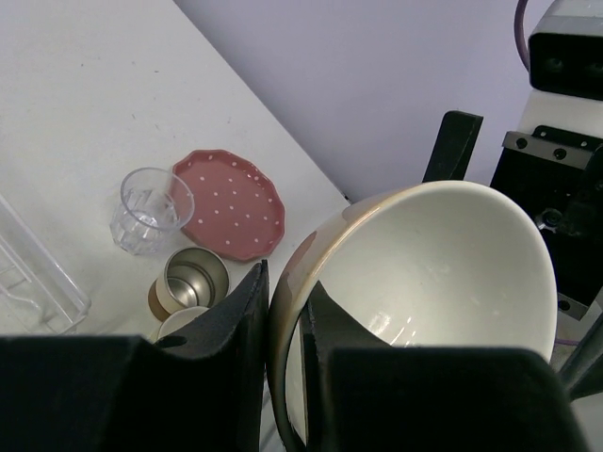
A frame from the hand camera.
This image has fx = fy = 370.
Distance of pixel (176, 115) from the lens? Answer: 0.618 meters
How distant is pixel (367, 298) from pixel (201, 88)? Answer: 0.638 meters
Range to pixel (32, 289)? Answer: 0.382 meters
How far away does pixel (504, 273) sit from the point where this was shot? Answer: 0.150 meters
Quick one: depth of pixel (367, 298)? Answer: 0.167 meters
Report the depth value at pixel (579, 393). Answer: 0.143 meters
